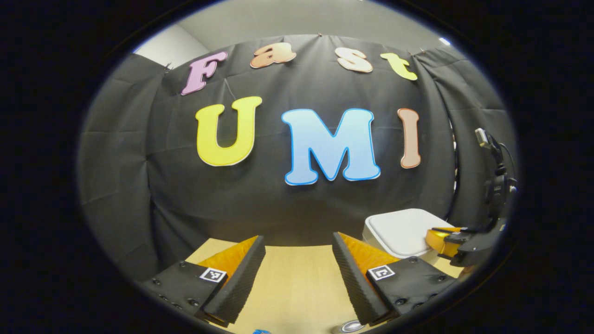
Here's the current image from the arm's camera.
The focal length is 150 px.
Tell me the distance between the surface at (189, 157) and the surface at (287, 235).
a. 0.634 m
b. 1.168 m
a.
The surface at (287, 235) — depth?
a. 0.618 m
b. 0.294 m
a.
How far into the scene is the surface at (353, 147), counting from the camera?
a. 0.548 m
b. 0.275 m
a.
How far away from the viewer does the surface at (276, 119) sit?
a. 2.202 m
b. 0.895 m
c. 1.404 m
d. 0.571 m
d.
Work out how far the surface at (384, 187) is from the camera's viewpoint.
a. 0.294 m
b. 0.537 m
b.
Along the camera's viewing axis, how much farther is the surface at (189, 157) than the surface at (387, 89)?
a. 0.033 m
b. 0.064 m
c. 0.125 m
c.
